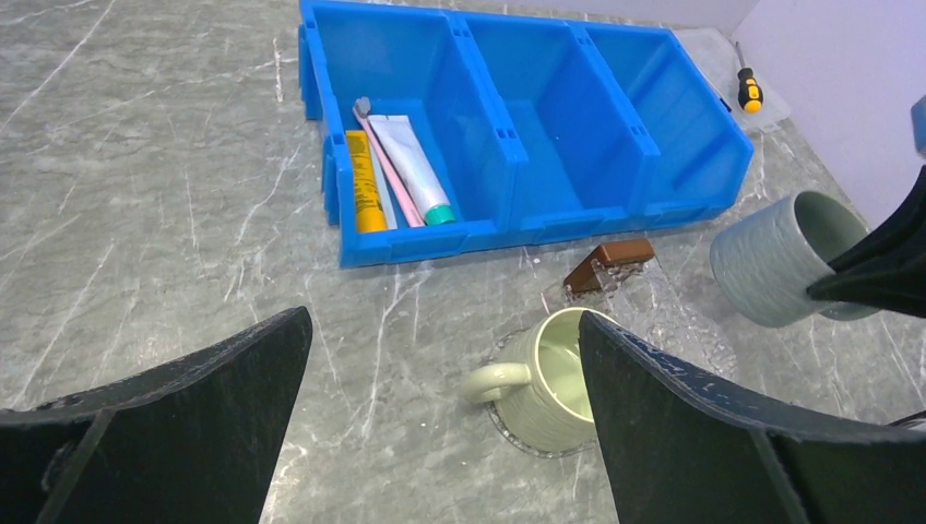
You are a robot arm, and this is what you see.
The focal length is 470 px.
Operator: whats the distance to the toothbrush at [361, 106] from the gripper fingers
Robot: 0.419 metres.
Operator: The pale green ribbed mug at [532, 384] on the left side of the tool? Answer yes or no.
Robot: No.
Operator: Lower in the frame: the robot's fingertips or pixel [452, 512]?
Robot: Pixel [452, 512].
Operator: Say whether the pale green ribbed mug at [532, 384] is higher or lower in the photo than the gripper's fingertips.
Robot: Lower.
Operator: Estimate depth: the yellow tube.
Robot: 0.431 metres.
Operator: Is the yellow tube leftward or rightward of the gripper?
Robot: Left.
